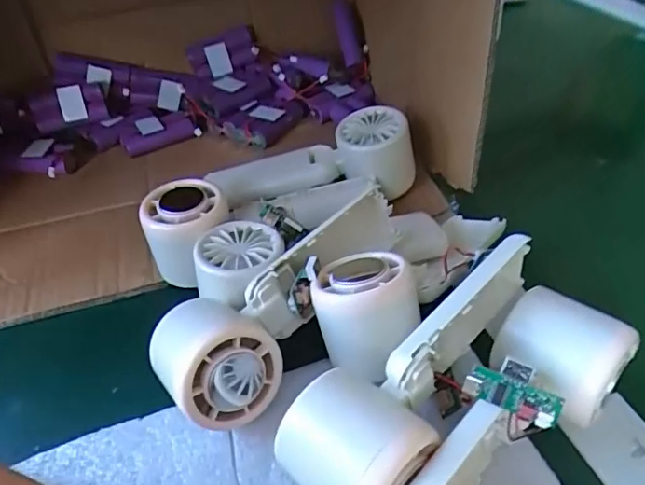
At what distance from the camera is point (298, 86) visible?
1.744ft

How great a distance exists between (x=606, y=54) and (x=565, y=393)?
1.122 metres

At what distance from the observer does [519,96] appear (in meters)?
1.203

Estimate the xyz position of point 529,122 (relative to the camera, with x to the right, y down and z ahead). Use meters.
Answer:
(0.497, -0.287, 1.286)

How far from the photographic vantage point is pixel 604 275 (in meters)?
1.306

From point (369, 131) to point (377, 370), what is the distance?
0.671ft

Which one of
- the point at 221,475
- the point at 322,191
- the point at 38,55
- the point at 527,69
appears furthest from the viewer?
the point at 527,69

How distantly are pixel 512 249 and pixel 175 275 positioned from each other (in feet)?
0.712

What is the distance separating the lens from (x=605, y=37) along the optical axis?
1.103 meters

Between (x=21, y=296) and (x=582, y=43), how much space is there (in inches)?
44.61

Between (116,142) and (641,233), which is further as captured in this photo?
(641,233)

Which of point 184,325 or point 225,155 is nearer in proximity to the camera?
point 184,325

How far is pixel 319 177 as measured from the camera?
0.406 metres

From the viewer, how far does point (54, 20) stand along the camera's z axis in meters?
0.512

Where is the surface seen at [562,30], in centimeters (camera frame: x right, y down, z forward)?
(46.9, -41.5, 104.8)

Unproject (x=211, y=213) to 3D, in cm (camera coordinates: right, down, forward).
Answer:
(-7.2, -1.9, 34.6)

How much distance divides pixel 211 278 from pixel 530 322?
0.176 m

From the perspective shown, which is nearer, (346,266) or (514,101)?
(346,266)

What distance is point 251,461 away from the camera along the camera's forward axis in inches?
10.63

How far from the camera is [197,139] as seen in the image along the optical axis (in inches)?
19.80

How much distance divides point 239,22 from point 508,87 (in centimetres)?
84.0

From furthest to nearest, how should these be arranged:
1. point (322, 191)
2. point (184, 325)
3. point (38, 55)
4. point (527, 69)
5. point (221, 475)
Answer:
point (527, 69) → point (38, 55) → point (322, 191) → point (184, 325) → point (221, 475)

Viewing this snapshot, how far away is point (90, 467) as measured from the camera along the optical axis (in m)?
0.274
